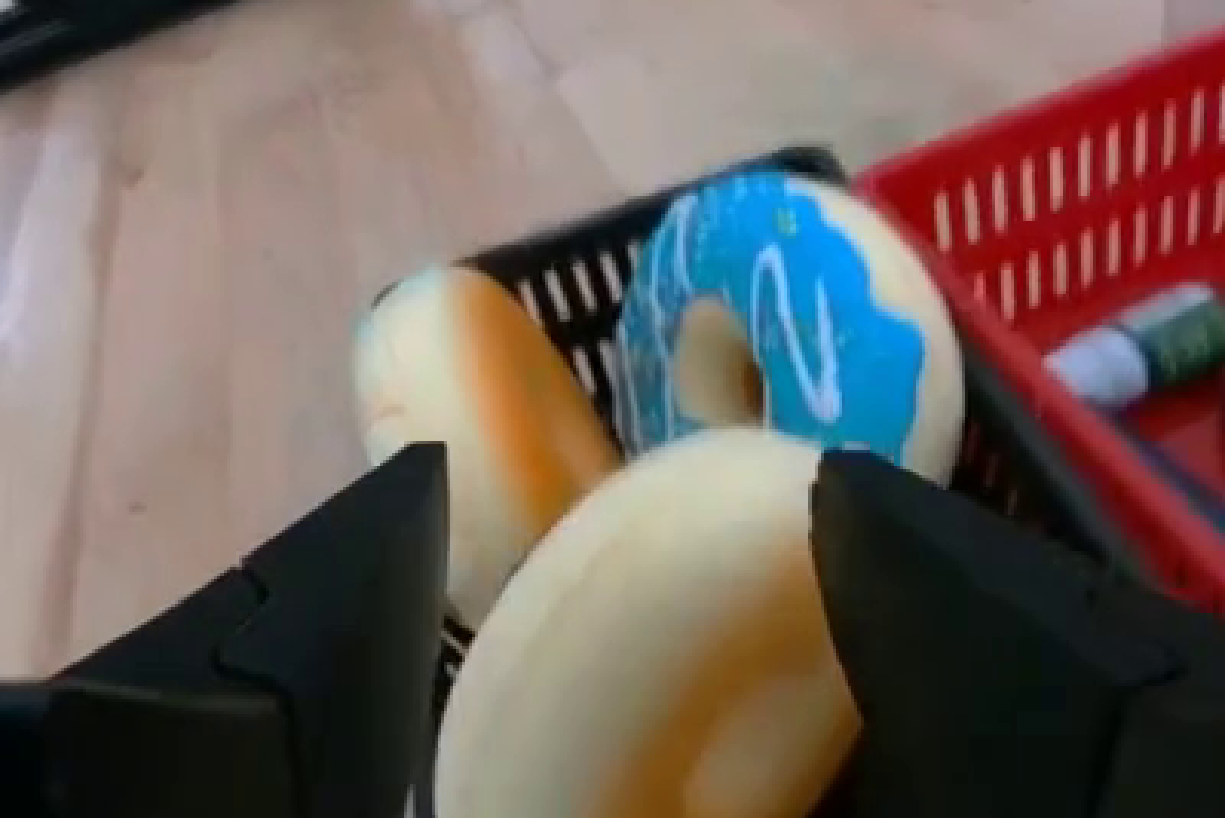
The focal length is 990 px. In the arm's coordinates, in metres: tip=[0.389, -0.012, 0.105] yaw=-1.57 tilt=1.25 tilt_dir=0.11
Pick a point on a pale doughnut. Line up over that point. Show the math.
Pale doughnut: pixel (638, 638)
Where the gripper would land: (676, 614)
Gap right in the picture ≈ -0.005 m
Gap up in the picture ≈ -0.001 m
Picture right, in the arm's axes = (cos(yaw), sin(yaw)) = (cos(-1.57), sin(-1.57)) = (0.001, -1.000)
Picture up, in the arm's axes = (-sin(yaw), cos(yaw)) = (1.000, 0.001)
Move = gap right × picture right + gap up × picture up = -0.005 × (0.001, -1.000) + (-0.001) × (1.000, 0.001) = (-0.001, 0.005) m
New position = tip + move = (0.389, -0.012) + (-0.001, 0.005) = (0.388, -0.007) m
Distance to move = √((-0.001)² + 0.005²) = 0.005 m
Lined up before moving (within 0.02 m)? 0.005 < 0.02, so yes
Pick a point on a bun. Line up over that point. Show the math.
Bun: pixel (476, 421)
Where the gripper would land: (676, 614)
Gap right in the picture ≈ -0.033 m
Gap up in the picture ≈ 0.053 m
Picture right, in the arm's axes = (cos(yaw), sin(yaw)) = (cos(-1.57), sin(-1.57)) = (0.001, -1.000)
Picture up, in the arm's axes = (-sin(yaw), cos(yaw)) = (1.000, 0.001)
Move = gap right × picture right + gap up × picture up = -0.033 × (0.001, -1.000) + 0.053 × (1.000, 0.001) = (0.053, 0.033) m
New position = tip + move = (0.389, -0.012) + (0.053, 0.033) = (0.442, 0.021) m
Distance to move = √(0.053² + 0.033²) = 0.062 m
Lined up before moving (within 0.02 m)? 0.062 ≥ 0.02, so no
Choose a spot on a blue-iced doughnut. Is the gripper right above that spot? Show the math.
Blue-iced doughnut: pixel (779, 353)
Where the gripper would land: (676, 614)
Gap right in the picture ≈ 0.022 m
Gap up in the picture ≈ 0.062 m
Picture right, in the arm's axes = (cos(yaw), sin(yaw)) = (cos(-1.57), sin(-1.57)) = (0.001, -1.000)
Picture up, in the arm's axes = (-sin(yaw), cos(yaw)) = (1.000, 0.001)
Move = gap right × picture right + gap up × picture up = 0.022 × (0.001, -1.000) + 0.062 × (1.000, 0.001) = (0.062, -0.022) m
New position = tip + move = (0.389, -0.012) + (0.062, -0.022) = (0.451, -0.034) m
Distance to move = √(0.062² + (-0.022)²) = 0.066 m
Lined up (within 0.02 m)? 0.066 ≥ 0.02, so no
